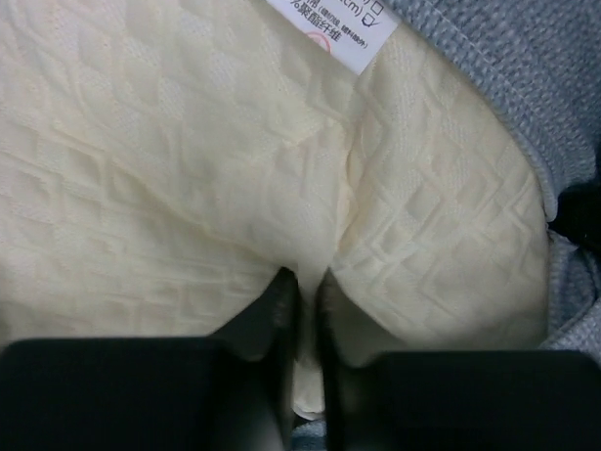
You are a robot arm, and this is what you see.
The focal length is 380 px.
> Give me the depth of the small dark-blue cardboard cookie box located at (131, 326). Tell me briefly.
I can't tell, because I don't see any small dark-blue cardboard cookie box.
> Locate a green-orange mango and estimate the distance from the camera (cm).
I don't see the green-orange mango anywhere in the frame.
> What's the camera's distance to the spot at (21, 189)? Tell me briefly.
I'd say 12.1 cm.
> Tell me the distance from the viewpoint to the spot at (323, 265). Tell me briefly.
Estimated at 11.8 cm.
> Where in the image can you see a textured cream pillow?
(182, 165)
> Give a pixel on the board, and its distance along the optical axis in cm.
I'd need a view that shows the board, and this one doesn't.
